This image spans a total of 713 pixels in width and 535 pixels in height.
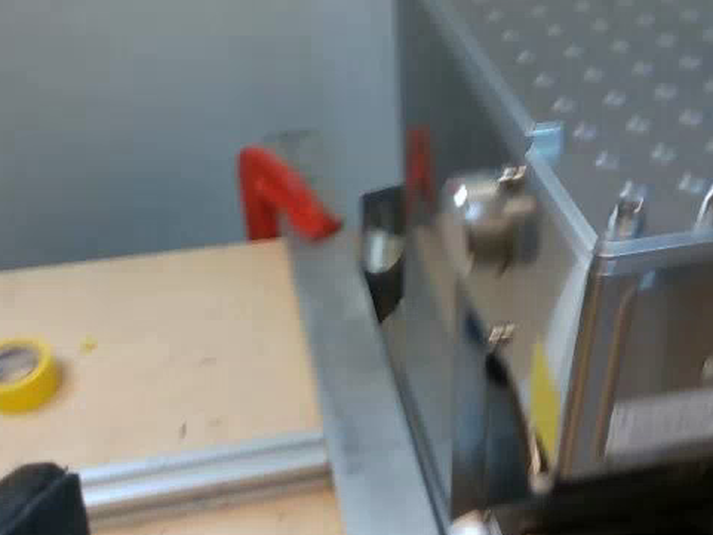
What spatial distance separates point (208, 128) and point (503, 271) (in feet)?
1.717

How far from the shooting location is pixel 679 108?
0.302m

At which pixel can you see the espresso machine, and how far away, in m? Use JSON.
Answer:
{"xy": [608, 119], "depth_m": 0.297}

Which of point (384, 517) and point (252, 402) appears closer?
point (384, 517)

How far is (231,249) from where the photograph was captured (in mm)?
763

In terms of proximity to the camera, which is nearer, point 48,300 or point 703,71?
point 703,71

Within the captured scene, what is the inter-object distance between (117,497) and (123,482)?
0.011 m

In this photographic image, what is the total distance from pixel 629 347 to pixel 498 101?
0.099 m

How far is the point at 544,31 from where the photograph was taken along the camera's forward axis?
0.349m

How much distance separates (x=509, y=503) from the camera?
19.03 inches

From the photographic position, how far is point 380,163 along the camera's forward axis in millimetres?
835

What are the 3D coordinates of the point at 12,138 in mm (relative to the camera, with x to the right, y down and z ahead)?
(-285, -106, 767)

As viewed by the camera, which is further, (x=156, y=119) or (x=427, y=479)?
(x=156, y=119)

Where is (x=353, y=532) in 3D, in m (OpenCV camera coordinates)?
(-0.002, 0.144, 0.482)

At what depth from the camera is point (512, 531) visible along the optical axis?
1.547 feet

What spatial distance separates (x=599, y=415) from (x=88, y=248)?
64.8cm

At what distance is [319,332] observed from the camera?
1.998ft

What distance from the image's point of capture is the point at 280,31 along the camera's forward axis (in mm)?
760
